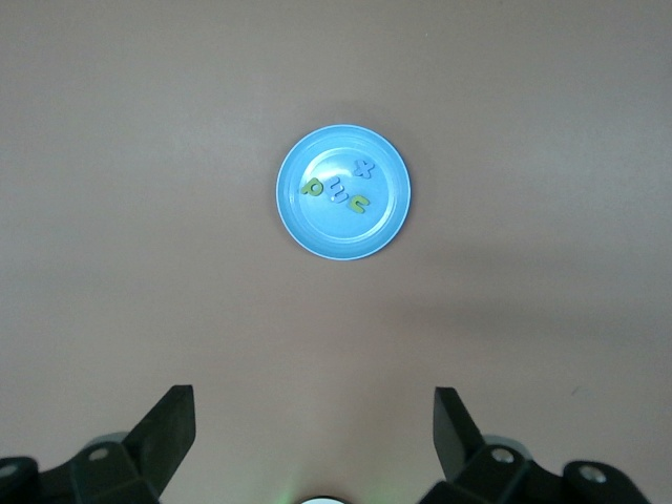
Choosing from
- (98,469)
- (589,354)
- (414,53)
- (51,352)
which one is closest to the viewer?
(98,469)

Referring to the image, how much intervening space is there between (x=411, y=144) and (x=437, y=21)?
0.175 metres

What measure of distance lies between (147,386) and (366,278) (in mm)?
419

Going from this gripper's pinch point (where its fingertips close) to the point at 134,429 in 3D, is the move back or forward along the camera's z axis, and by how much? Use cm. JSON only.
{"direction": "back", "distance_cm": 4.7}

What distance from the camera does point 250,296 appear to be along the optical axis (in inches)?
25.88

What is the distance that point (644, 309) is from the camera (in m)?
0.626

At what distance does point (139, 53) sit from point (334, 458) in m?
0.719

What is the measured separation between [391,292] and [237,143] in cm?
33.1

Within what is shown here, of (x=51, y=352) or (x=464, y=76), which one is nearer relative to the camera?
(x=464, y=76)

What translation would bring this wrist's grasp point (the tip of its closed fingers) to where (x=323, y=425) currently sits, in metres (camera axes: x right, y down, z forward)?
(-0.016, 0.223, 0.519)

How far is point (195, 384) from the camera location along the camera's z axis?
2.249 feet

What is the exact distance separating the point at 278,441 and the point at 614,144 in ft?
2.320

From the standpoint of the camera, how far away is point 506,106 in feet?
1.944

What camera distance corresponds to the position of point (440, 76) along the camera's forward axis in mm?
591

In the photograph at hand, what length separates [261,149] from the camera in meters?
0.621

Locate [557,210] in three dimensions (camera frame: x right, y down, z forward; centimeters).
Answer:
(33.0, -7.0, 61.3)

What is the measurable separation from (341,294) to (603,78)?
496 mm

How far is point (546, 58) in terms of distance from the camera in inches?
22.79

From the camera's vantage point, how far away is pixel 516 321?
2.101ft

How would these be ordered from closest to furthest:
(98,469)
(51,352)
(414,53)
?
(98,469)
(414,53)
(51,352)

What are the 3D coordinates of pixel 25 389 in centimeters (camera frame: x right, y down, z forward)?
(-54.7, 23.1, 70.4)

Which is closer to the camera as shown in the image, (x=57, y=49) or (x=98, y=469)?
(x=98, y=469)

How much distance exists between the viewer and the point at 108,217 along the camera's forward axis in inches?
25.55

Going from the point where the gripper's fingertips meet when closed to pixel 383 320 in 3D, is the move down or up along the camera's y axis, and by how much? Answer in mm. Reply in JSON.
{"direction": "down", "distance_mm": 40}

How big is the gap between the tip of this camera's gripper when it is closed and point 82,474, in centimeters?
8.5

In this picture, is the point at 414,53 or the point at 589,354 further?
the point at 589,354

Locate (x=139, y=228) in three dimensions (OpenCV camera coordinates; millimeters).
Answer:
(-321, -45, 649)
